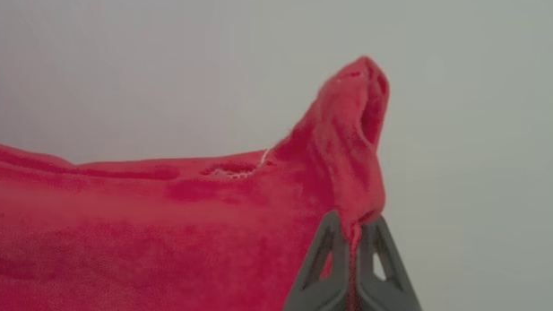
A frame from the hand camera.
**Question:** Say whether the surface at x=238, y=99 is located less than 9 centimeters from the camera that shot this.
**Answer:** No.

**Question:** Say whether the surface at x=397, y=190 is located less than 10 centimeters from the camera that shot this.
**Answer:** No.

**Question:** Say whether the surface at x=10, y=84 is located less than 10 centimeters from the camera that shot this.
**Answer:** No.

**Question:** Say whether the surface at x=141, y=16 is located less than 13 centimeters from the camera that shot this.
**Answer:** No.

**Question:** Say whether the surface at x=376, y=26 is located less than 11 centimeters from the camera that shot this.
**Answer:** No.

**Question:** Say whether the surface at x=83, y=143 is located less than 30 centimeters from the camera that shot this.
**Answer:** Yes.

